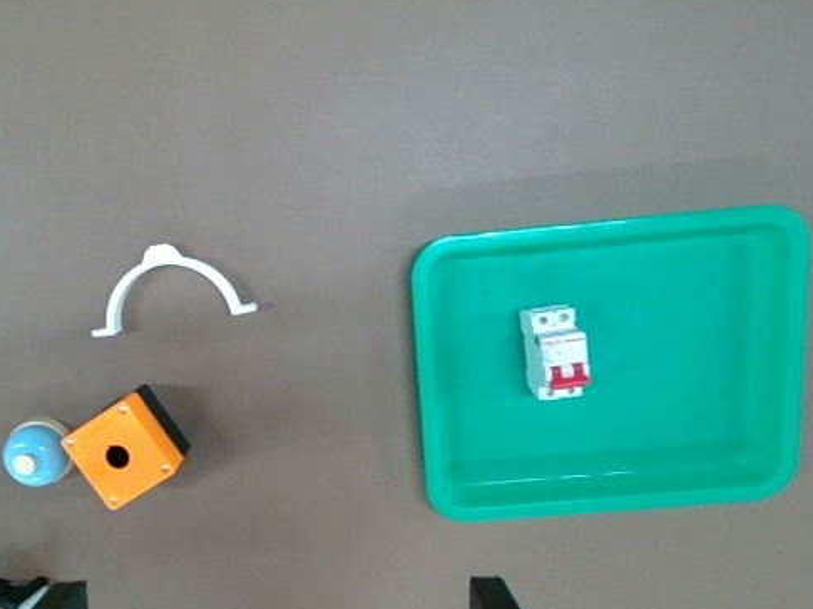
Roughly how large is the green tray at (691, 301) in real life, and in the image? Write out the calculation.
Physical span ≈ 33.2 cm
Opposite edges: (419, 378), (803, 350)
Span in pixels = √((803 − 419)² + (378 − 350)²) = 385 px
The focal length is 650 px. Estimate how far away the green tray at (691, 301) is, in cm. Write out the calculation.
Distance = focal length × physical span ÷ span in pixels = 650 × 33.2 ÷ 385 = 56.1 cm
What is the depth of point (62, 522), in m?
0.651
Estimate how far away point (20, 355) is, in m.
0.615
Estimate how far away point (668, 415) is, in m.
0.596
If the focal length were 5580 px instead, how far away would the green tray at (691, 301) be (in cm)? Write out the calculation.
Distance = focal length × physical span ÷ span in pixels = 5580 × 33.2 ÷ 385 = 481.2 cm
